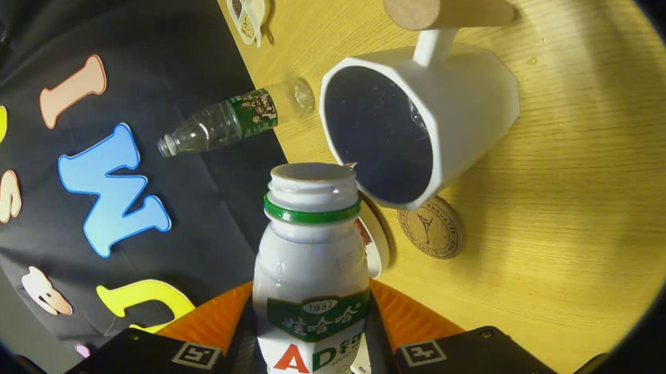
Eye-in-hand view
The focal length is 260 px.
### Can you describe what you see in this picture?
Your orange gripper is at a white bottle with a green label, above a wooden table with a white mug, a round coaster, a clear plastic bottle and a black cloth with colorful letters.

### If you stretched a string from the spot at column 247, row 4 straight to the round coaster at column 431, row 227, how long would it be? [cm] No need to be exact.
around 46 centimeters

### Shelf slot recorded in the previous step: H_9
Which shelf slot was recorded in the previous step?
H_9

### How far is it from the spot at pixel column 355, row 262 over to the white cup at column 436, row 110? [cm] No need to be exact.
around 8 centimeters

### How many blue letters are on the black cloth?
One

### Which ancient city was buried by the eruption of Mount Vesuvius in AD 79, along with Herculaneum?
Pompeii

